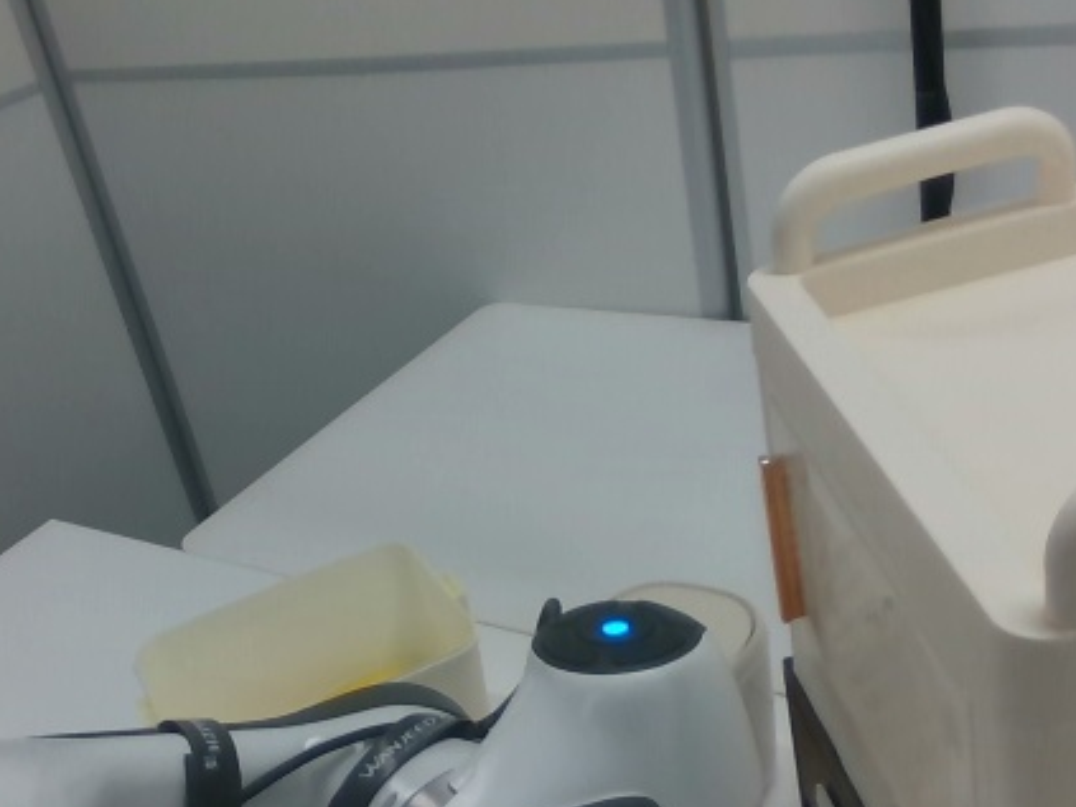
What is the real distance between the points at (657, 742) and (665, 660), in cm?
3.2
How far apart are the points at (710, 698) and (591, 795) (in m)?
0.062
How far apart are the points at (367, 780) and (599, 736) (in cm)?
10.5
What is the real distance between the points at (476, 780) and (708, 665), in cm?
10.2
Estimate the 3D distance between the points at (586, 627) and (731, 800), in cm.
9.1
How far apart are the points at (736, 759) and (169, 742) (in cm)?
23.0
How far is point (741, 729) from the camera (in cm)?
62.4
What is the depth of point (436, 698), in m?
0.704
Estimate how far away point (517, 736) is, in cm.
60.3
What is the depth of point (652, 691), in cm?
59.3
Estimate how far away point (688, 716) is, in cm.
60.2
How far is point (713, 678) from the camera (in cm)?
61.0
